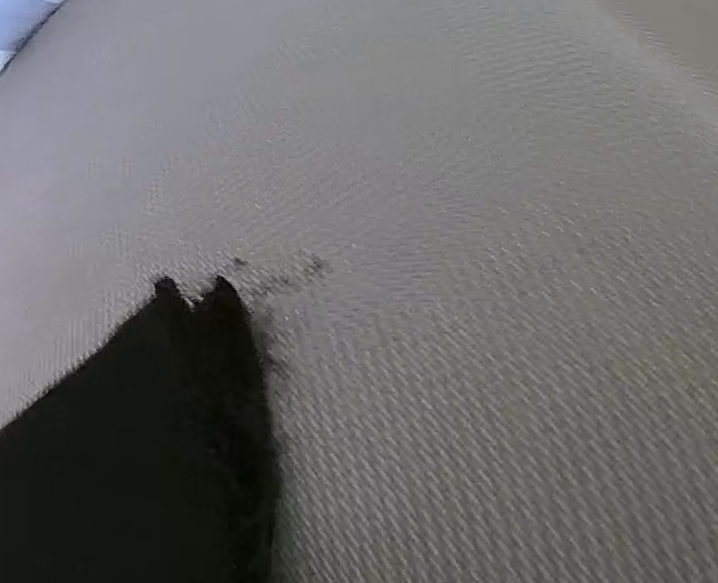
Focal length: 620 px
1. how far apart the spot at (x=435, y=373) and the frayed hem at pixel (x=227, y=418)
4.9 centimetres
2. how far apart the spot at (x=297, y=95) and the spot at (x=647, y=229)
11.5 centimetres
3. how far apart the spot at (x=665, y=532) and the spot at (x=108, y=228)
19.5 centimetres
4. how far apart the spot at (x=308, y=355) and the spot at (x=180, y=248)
6.7 centimetres
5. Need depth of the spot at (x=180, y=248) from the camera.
18.3 centimetres
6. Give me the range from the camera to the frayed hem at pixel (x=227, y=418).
13.7 centimetres
